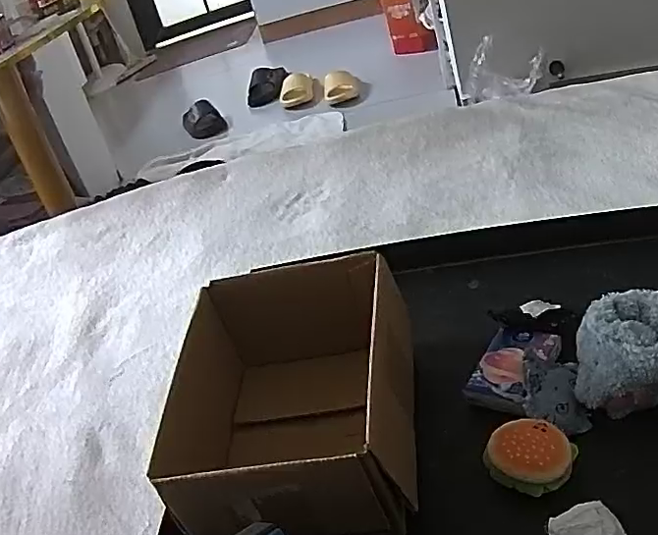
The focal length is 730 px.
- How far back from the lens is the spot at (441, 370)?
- Approximately 539 mm.
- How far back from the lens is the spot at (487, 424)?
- Approximately 482 mm.
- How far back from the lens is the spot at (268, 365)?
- Approximately 594 mm.
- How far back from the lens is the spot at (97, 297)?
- Approximately 826 mm.
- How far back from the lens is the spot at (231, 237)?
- Approximately 828 mm.
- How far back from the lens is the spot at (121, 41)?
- Approximately 3266 mm.
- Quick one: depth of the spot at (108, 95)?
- Depth: 3056 mm.
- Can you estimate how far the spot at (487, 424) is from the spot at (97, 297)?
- They're about 517 mm apart.
